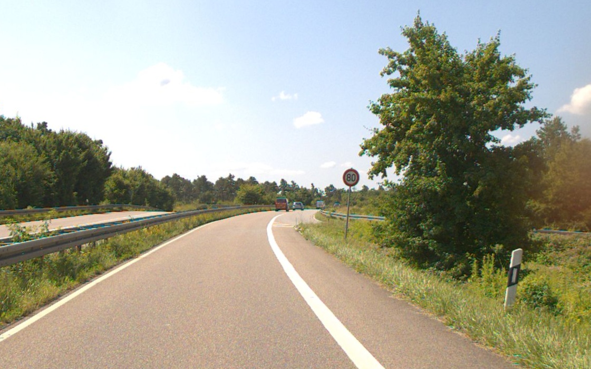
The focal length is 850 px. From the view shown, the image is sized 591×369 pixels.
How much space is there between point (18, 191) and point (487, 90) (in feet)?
174

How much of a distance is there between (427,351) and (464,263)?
11488 millimetres

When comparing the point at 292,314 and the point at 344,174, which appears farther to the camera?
the point at 344,174

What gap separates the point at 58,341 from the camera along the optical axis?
8.87 metres

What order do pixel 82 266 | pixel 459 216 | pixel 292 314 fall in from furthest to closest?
1. pixel 459 216
2. pixel 82 266
3. pixel 292 314

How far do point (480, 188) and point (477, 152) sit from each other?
1.51m

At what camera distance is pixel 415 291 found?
13.8 m

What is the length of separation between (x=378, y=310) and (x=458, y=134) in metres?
9.02

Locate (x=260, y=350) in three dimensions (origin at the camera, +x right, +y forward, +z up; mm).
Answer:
(-361, 8656, -1614)

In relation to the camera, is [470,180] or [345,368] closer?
[345,368]

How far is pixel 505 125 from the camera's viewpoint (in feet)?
72.4

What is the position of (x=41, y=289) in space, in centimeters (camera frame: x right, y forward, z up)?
(-377, 1237, -148)

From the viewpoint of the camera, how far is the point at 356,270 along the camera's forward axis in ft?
63.7

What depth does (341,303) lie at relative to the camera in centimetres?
1305

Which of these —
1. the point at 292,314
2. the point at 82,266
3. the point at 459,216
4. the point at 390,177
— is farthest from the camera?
the point at 390,177

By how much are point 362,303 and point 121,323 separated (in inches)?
166

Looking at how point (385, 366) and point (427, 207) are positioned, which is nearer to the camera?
point (385, 366)

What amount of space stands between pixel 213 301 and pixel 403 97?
12571mm

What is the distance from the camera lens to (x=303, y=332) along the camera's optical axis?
395 inches

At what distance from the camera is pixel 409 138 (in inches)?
879

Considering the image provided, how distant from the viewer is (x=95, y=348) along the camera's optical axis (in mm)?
8523

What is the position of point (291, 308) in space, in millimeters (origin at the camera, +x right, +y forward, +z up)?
(-53, 12296, -1708)

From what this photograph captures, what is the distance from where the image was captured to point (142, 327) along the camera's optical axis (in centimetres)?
1012
